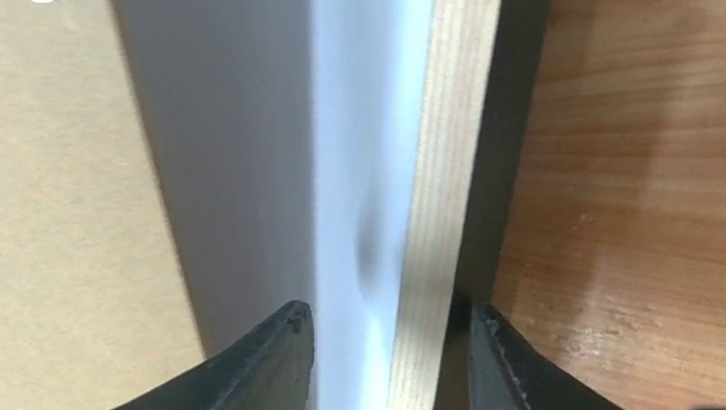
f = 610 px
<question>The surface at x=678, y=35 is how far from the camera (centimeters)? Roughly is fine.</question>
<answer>14 cm.</answer>
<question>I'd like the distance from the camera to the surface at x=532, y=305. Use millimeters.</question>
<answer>180 mm.</answer>
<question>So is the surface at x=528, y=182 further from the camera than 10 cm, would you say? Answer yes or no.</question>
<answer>Yes.</answer>
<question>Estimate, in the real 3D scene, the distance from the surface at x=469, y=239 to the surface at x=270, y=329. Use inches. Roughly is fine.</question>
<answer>2 in.</answer>
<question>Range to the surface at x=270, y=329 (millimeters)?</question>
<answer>122 mm.</answer>
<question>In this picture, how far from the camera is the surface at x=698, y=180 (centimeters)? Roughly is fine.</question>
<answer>15 cm.</answer>
